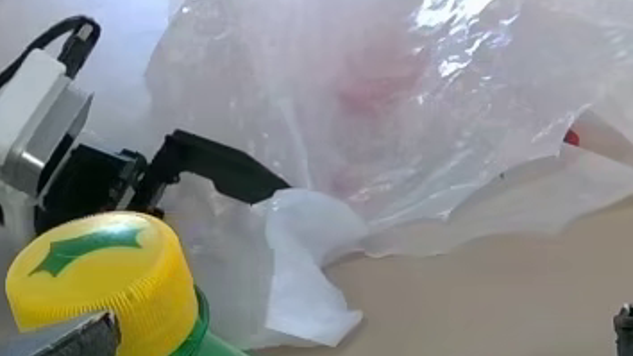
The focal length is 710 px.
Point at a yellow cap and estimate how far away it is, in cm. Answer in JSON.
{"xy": [118, 260], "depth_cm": 11.4}
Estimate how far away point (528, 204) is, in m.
0.35
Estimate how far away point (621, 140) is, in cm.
36.1
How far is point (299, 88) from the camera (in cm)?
37.3
